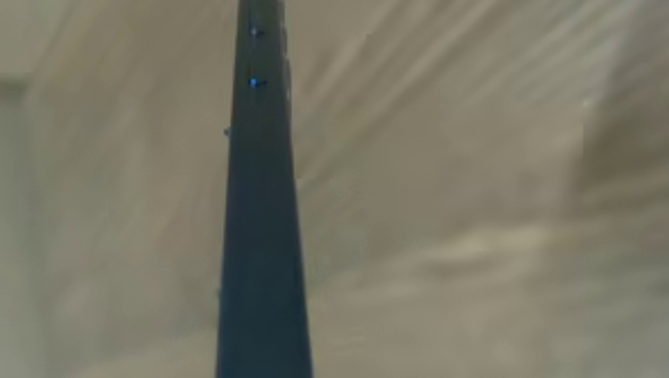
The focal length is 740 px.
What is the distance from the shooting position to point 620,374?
261 millimetres

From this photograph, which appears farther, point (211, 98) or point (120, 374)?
point (120, 374)

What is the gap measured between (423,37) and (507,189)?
0.270 feet

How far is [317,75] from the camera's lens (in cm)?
40.4

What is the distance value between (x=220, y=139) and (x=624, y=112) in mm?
297

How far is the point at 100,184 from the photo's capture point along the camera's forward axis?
70.1 cm

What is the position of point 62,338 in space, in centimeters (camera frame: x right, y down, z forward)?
(-31.6, 17.3, 82.5)

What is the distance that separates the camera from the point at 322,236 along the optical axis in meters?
0.404

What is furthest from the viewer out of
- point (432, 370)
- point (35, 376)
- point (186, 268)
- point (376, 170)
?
point (35, 376)

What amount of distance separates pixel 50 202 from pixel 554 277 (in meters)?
0.702

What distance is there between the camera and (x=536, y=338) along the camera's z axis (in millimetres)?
289

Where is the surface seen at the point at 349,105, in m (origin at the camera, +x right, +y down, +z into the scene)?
(0.007, -0.043, 0.382)

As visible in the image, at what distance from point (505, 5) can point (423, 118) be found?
2.49 inches

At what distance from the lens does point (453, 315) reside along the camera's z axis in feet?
1.067

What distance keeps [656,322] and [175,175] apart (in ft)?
1.271

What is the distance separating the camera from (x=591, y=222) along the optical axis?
27.0cm

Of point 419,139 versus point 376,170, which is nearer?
point 419,139

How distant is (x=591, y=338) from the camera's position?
0.270 meters

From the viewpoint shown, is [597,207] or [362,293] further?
[362,293]

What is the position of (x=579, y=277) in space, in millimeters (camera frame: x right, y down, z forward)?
(90, 33, 274)

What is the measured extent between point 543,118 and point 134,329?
0.464 m

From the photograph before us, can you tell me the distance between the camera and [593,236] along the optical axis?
0.270 meters

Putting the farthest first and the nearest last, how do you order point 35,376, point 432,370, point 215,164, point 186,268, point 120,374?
point 35,376, point 120,374, point 186,268, point 215,164, point 432,370
